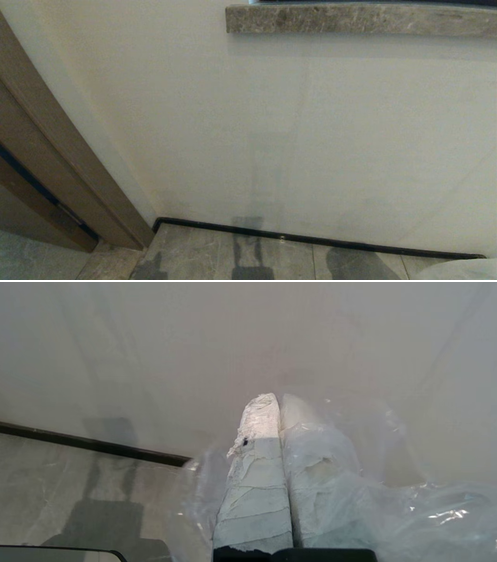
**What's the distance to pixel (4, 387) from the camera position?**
The range from the camera to pixel (4, 387) is 78.2cm.

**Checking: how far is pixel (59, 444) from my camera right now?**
From the viewpoint of this photo, pixel (59, 444) is 93.6cm away.

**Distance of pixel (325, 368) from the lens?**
The distance from the camera to pixel (325, 368) is 54.0cm.

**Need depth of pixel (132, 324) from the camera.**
The depth of pixel (132, 324) is 54.5cm.

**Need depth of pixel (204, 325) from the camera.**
Relative to the camera, pixel (204, 325) sits at a depth of 52.0cm.

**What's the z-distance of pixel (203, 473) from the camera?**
The camera depth at pixel (203, 473) is 88.6cm.

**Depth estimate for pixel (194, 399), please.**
Pixel (194, 399) appears at a camera distance of 66.9cm.

